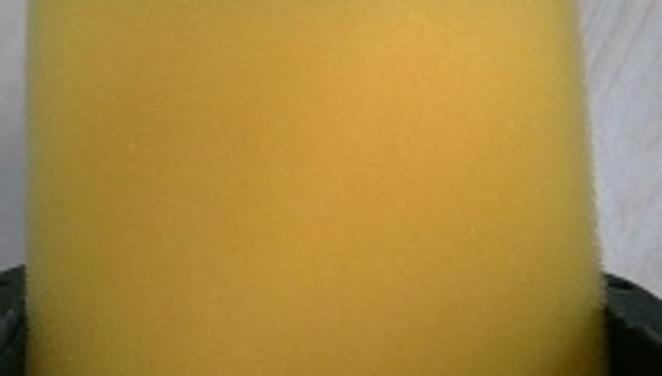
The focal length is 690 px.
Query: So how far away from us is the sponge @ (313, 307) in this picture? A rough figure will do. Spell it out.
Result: Seventy-six millimetres
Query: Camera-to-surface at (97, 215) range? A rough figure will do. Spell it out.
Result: Seventy-six millimetres
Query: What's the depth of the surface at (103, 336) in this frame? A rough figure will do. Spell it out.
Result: Seventy-four millimetres
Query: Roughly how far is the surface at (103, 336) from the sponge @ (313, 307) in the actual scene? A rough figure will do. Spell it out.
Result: Twenty-four millimetres
